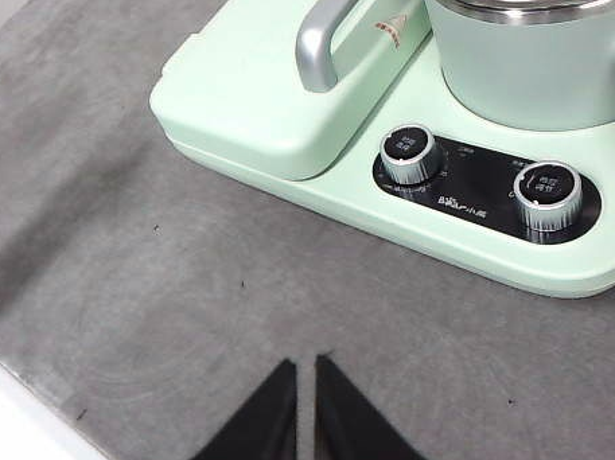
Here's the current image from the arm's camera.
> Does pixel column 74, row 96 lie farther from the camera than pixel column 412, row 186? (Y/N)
Y
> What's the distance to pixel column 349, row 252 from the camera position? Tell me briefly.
Close to 42.5 cm.
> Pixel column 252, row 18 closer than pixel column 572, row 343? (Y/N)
N
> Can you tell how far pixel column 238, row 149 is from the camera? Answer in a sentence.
The depth is 41.3 cm.
